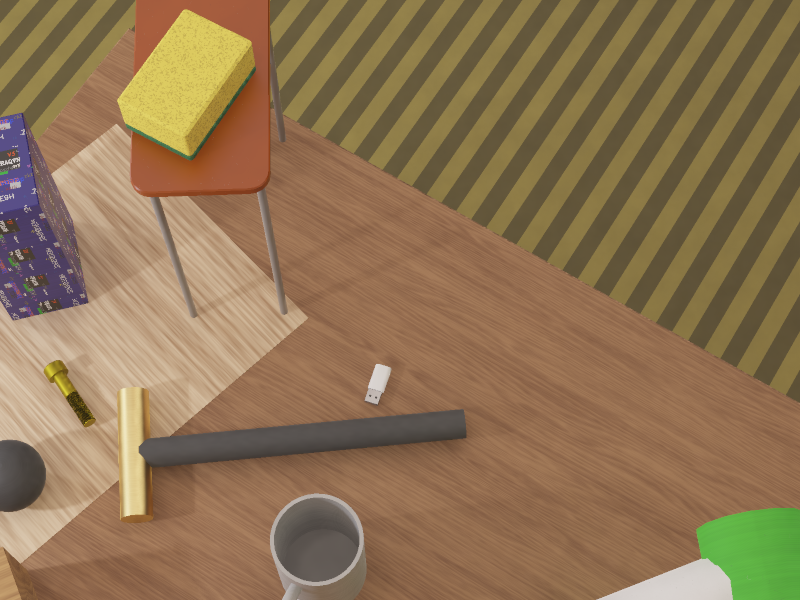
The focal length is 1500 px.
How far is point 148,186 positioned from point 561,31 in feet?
5.112

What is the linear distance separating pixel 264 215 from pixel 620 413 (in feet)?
1.192

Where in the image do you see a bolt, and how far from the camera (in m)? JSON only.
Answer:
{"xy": [69, 391], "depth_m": 1.269}

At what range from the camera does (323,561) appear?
1225mm

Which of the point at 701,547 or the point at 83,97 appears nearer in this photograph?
the point at 701,547

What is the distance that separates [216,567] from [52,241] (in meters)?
0.296

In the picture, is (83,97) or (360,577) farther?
(83,97)

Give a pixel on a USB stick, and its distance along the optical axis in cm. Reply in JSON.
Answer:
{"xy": [377, 384], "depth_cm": 128.0}

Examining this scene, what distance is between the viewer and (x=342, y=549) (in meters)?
1.229

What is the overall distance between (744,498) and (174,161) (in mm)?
552

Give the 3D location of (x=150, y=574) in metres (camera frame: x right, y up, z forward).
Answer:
(-0.204, -0.224, 1.225)

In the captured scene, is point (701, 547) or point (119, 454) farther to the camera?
point (119, 454)

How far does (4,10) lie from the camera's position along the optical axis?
2514 millimetres

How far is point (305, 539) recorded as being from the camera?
1.232 metres

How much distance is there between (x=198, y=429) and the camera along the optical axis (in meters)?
1.273

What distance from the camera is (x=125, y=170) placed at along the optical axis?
4.486ft

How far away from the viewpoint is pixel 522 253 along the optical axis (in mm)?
1336

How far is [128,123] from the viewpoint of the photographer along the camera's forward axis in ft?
3.471

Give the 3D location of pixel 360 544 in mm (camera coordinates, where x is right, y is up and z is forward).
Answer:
(-30, -184, 1130)
